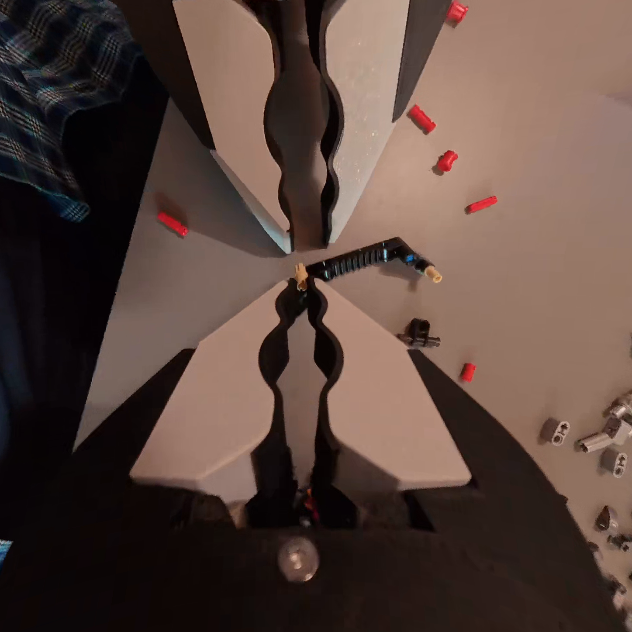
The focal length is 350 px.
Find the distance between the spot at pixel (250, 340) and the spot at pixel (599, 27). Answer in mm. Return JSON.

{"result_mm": 257}

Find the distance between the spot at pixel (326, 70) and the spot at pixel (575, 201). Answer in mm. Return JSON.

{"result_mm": 171}

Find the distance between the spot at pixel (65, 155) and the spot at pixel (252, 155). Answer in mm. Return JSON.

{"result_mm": 144}

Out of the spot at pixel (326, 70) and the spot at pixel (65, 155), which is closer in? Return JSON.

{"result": "spot at pixel (326, 70)"}

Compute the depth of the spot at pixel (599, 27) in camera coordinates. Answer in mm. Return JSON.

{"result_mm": 197}

